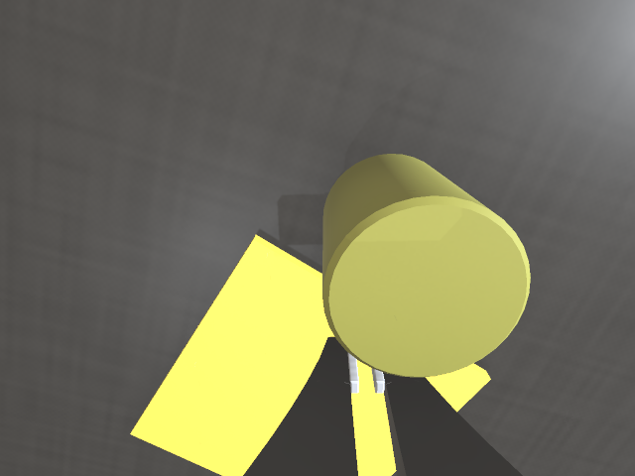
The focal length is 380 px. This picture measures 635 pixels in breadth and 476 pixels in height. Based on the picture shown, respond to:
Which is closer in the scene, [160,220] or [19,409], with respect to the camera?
[160,220]

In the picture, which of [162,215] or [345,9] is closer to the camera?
[345,9]

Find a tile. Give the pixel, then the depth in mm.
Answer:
(266, 372), 139 mm

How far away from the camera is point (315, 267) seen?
129 mm

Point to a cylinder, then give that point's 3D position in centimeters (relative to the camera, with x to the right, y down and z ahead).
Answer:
(417, 269), at (1.9, 0.6, 7.3)

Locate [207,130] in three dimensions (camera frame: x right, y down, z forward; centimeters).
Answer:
(-3.2, -3.2, 11.3)

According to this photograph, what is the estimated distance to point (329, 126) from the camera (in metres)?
0.11

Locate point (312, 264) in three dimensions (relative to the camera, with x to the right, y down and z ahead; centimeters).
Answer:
(-0.2, 0.9, 12.8)

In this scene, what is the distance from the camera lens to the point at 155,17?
0.10 metres

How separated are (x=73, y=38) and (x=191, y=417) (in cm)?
13.2

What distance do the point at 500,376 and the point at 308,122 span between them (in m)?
0.12

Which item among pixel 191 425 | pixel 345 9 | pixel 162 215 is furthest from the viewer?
pixel 191 425

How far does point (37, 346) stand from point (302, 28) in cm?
14.4

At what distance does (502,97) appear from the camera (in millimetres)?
108

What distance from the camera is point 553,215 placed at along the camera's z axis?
121 mm

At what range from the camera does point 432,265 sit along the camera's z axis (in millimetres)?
72

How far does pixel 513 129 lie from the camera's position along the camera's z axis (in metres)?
0.11

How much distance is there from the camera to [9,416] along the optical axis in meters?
0.15
